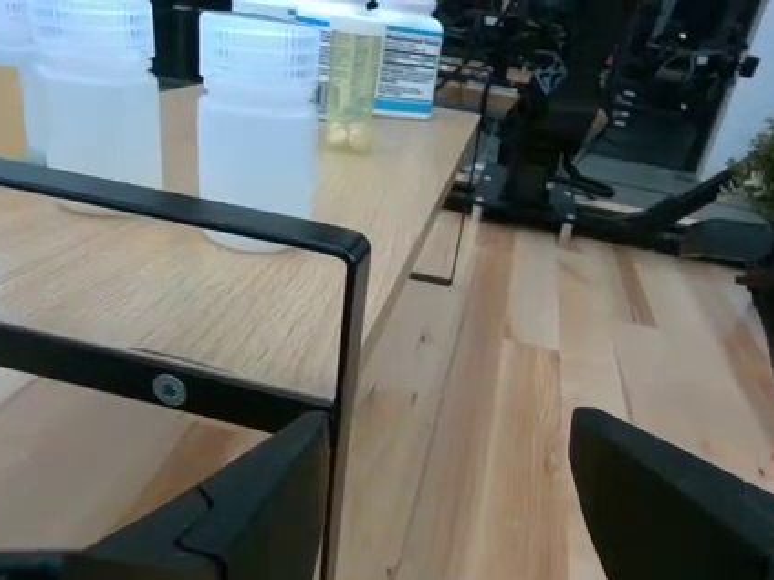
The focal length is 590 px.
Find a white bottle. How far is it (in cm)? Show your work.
Position in the image: (256, 48)
Edge pixels: (198, 114), (314, 115)
Size in the image = sqrt((314 - 198)^2 + (115 - 114)^2) = 116 px
Physical size ≈ 3.1 cm
Distance = focal length * physical size / size in the image = 590 * 3.1 / 116 = 15.8 cm
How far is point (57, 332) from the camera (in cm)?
12.6
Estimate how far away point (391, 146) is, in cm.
31.8
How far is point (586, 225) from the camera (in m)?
0.705
